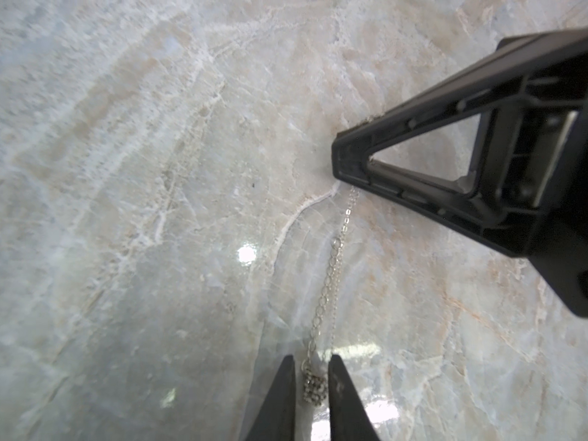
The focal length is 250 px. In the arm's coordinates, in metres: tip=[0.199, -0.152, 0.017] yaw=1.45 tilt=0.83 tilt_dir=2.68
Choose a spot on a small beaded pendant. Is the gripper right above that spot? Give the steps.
Small beaded pendant: at (315, 388)
Where the gripper would land: (308, 360)
Error right in the picture ≈ 0.003 m
Error up in the picture ≈ -0.010 m
Picture right, in the arm's axes = (cos(yaw), sin(yaw)) = (cos(1.45), sin(1.45)) = (0.121, 0.993)
Picture up, in the arm's axes = (-sin(yaw), cos(yaw)) = (-0.993, 0.121)
Move = error right · picture right + error up · picture up = 0.003 · (0.121, 0.993) + (-0.010) · (-0.993, 0.121) = (0.010, 0.002) m
New position = tip + move = (0.199, -0.152) + (0.010, 0.002) = (0.209, -0.150) m
Distance to move = √(0.010² + 0.002²) = 0.010 m
Lined up (within 0.02 m)? 0.010 < 0.02, so yes
